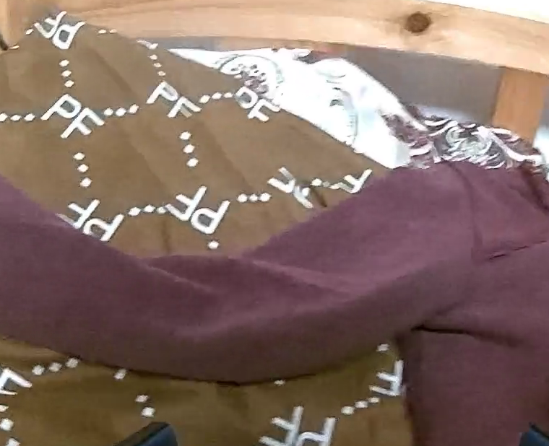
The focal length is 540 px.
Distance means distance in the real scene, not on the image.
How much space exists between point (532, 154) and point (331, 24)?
0.224 m

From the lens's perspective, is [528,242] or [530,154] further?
[530,154]

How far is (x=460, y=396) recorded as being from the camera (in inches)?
10.77

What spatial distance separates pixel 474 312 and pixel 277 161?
177 millimetres

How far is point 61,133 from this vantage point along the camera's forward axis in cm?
33.3

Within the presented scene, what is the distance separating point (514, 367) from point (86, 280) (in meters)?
0.233

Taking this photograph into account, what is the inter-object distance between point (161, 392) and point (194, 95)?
0.724ft

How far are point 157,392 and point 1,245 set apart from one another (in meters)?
0.107

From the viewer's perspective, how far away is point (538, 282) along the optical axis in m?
0.313

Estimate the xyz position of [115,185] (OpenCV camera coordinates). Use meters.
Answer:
(-0.101, -0.026, 0.334)

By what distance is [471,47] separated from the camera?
1.522ft

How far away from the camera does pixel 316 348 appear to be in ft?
0.911

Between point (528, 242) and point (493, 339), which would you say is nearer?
point (493, 339)

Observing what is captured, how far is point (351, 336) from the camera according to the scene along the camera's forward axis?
285 millimetres

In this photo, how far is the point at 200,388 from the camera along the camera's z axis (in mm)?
263

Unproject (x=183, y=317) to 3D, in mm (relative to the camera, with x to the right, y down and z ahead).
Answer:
(-45, 45, 260)

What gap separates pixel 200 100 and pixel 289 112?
7.4 cm

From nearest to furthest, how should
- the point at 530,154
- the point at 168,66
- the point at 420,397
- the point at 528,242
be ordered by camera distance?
the point at 420,397 → the point at 528,242 → the point at 168,66 → the point at 530,154

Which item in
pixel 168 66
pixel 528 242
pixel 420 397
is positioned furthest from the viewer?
pixel 168 66

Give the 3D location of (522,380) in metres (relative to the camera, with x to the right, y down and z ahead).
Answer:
(0.138, 0.086, 0.270)

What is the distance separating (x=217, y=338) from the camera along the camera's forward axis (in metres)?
0.261

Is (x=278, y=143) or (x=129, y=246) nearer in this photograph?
(x=129, y=246)

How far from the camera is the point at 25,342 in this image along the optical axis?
0.242 meters
